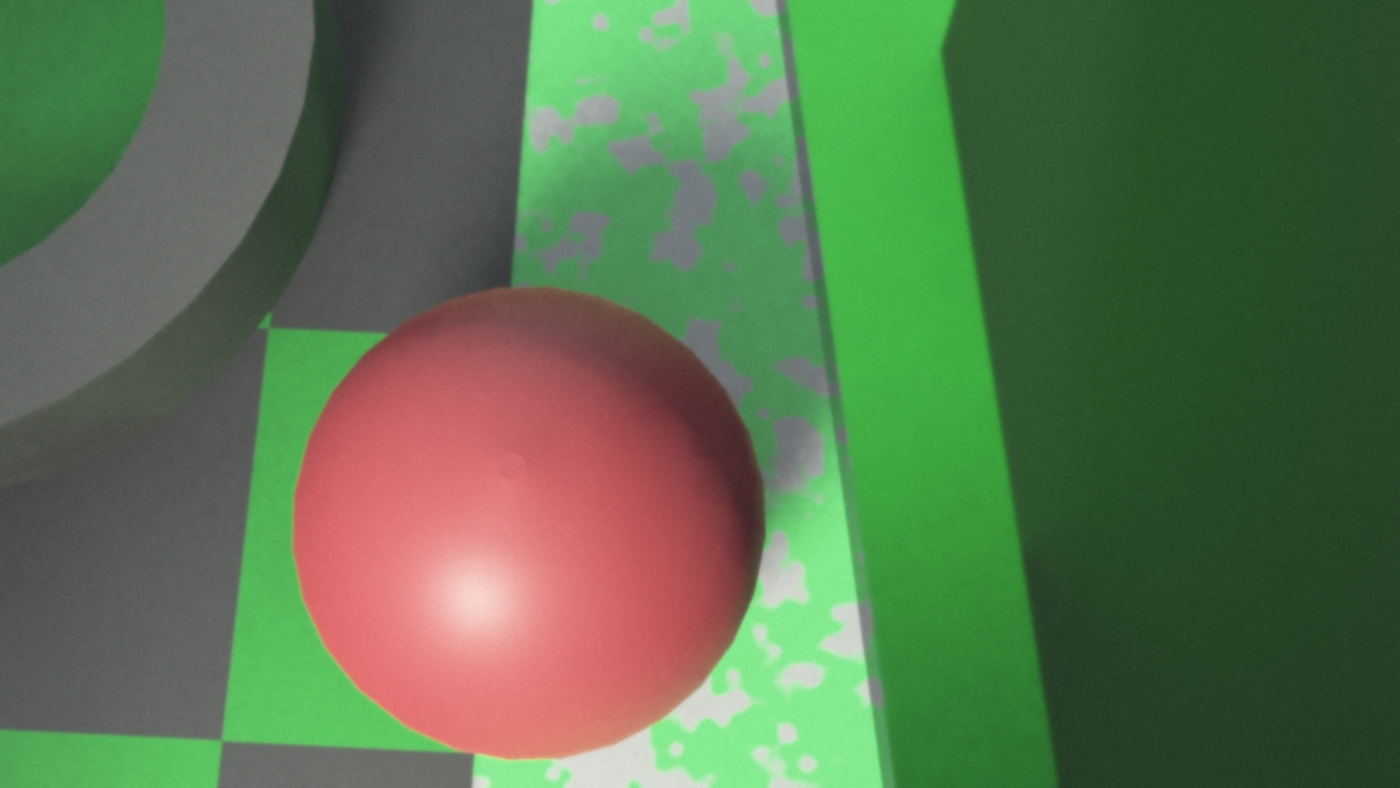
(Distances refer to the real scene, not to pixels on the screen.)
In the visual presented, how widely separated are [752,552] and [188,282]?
3.21 inches

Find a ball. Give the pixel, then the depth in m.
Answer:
(529, 523), 0.202 m

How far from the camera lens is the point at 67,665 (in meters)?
0.253

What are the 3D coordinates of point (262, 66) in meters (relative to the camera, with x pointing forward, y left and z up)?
(0.251, 0.058, 0.043)

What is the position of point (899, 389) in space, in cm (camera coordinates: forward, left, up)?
(103.3, -10.8, 0.2)

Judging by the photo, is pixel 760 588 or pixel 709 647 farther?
pixel 760 588

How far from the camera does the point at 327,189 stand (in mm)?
270

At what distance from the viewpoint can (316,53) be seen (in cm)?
25.4

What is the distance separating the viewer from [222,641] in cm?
25.4

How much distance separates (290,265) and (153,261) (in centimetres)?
2.6

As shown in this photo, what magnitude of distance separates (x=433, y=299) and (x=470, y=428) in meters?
0.066

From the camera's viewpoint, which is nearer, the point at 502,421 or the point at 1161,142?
the point at 502,421

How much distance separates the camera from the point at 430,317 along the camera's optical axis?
220 mm

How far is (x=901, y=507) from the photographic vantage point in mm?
1015

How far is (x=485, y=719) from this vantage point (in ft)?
0.693

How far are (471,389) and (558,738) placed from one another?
4.1 centimetres

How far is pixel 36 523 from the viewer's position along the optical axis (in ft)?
0.847

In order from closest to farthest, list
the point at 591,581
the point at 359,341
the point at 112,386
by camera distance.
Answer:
the point at 591,581
the point at 112,386
the point at 359,341
